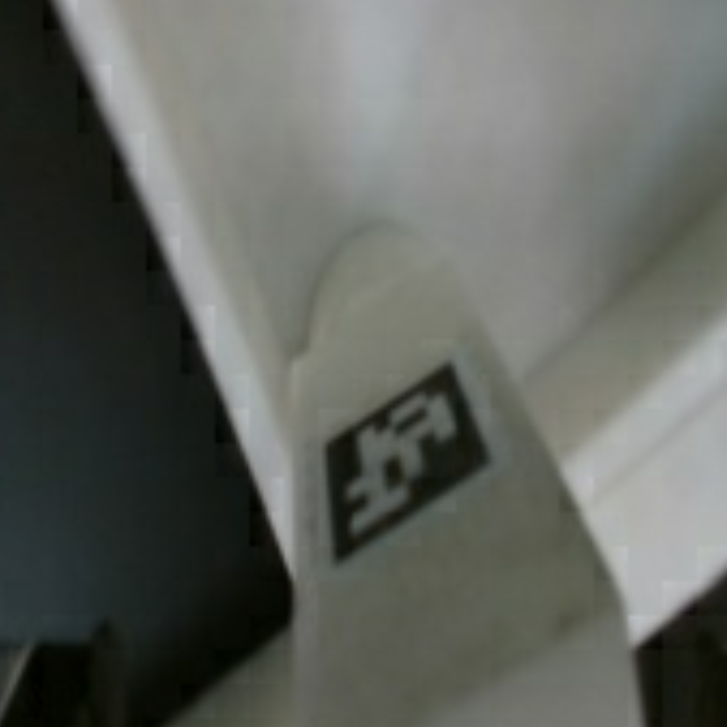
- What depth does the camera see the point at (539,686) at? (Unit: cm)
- Approximately 6.1 cm
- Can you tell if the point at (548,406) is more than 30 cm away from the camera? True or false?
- False
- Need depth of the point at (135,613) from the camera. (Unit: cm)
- Approximately 16.2 cm
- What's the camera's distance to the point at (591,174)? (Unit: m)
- Approximately 0.148 m
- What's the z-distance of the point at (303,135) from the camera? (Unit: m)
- Approximately 0.142 m
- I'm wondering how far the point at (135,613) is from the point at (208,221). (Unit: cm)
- Approximately 6.7 cm
